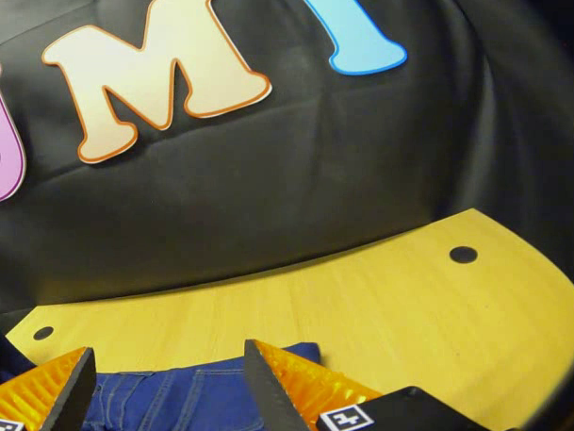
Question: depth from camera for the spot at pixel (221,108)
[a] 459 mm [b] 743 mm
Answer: a

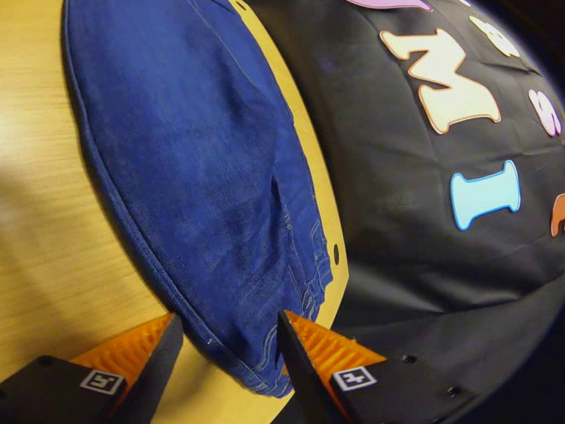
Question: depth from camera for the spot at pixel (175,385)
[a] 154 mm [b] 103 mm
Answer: b

